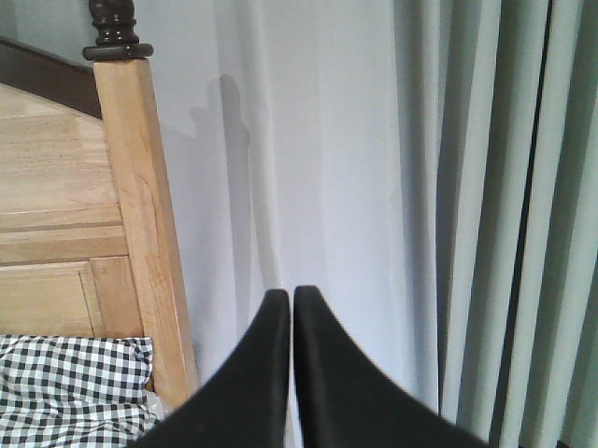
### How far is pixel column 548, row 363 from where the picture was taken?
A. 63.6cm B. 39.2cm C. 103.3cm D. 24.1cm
C

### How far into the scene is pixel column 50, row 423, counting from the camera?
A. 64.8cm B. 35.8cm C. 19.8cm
A

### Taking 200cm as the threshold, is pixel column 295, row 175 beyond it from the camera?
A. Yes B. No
B

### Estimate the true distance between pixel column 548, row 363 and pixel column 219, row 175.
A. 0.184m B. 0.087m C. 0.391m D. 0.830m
D

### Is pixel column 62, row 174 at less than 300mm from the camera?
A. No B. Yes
A

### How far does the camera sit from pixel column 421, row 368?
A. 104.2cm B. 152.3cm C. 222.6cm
A

